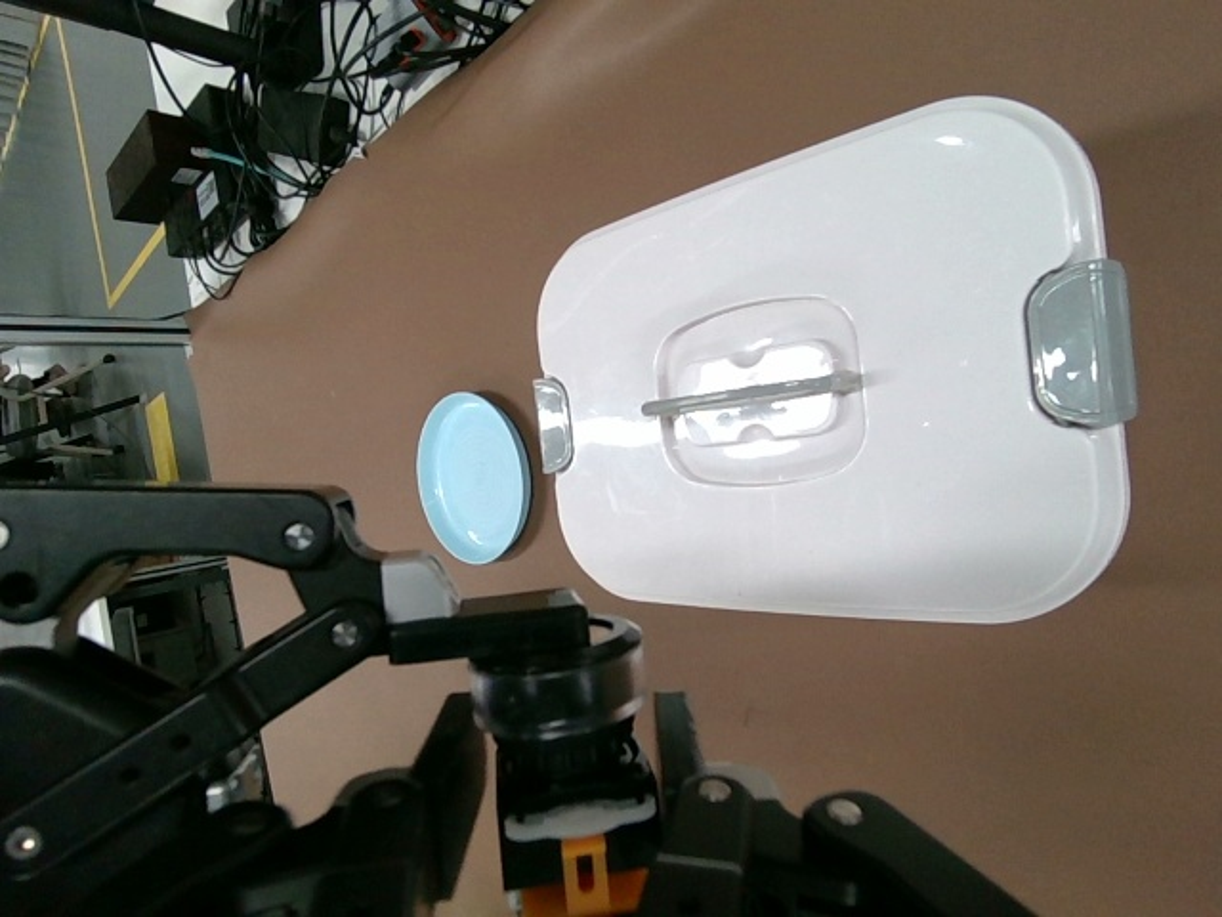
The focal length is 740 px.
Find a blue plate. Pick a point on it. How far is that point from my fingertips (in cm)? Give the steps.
Where the fingertips would meet: at (566, 730), depth ≈ 16.4 cm
Blue plate: at (472, 472), depth ≈ 80.7 cm
Ahead = object depth − fingertip depth = 80.7 − 16.4 = 64.3 cm
Right of the fingertips ≈ -14.5 cm
Down from the fingertips ≈ -4.8 cm
Total distance = √(ahead² + right² + down²) = √(64.3² + (-14.5)² + (-4.8)²) = 66.1 cm
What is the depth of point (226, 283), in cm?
119.1
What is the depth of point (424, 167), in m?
0.824
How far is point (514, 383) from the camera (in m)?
0.756
